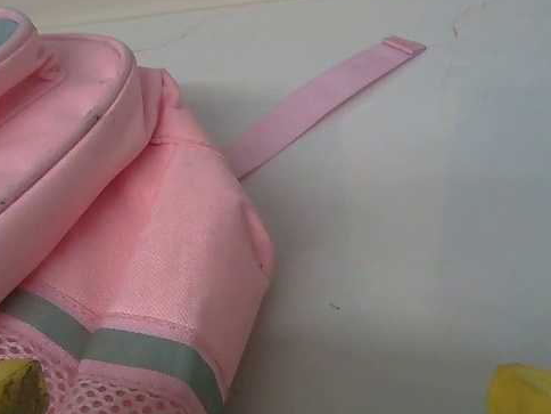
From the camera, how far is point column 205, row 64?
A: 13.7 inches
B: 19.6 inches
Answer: A
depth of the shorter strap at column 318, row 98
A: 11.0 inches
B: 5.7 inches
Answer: A
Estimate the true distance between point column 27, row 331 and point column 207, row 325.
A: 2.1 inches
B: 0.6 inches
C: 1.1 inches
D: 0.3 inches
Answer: A
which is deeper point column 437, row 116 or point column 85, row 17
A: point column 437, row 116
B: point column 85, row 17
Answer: B
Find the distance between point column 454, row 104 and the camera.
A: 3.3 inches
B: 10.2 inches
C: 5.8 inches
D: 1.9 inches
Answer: B
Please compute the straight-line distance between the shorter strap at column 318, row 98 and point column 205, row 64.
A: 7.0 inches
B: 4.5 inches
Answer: B
